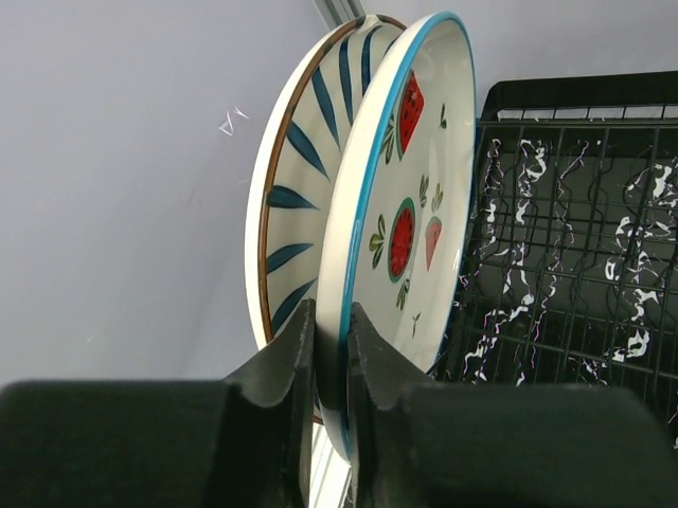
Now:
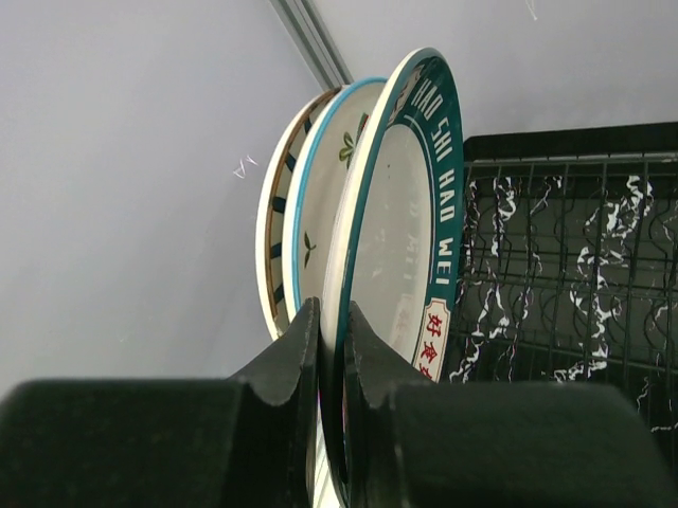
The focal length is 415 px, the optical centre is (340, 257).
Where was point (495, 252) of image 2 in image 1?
[520, 218]
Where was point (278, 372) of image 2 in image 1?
on the gripper
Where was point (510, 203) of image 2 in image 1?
[539, 162]
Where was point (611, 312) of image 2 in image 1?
[653, 293]
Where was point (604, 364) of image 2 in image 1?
[641, 351]
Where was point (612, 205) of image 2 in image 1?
[661, 168]
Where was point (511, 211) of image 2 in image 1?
[540, 171]
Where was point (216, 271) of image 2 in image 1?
[202, 249]
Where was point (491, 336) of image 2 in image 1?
[512, 314]
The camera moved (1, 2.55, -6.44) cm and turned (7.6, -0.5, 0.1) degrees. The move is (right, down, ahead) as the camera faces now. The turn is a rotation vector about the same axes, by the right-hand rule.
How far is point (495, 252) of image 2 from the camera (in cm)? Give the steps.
Same point in image 1: (520, 218)
Lens distortion: small
Corrected for the turn = (520, 218) rotated by (-7.6, 0.5, -0.1) degrees = (524, 273)
Parallax in x = 524 - 495 = 29 px
Pixels from centre = 524 - 340 = 184 px
Depth = (focal length * move right - pixels from centre * move ahead) / parallax = (415 * 1 - 184 * (-6.44)) / 29 = (415 - (-1184.96)) / 29 = 1599.96 / 29 = 55.2 cm
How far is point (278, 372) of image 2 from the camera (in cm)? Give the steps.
Same point in image 1: it moves with the camera, so can't triangulate
Depth ~ 8.2 cm
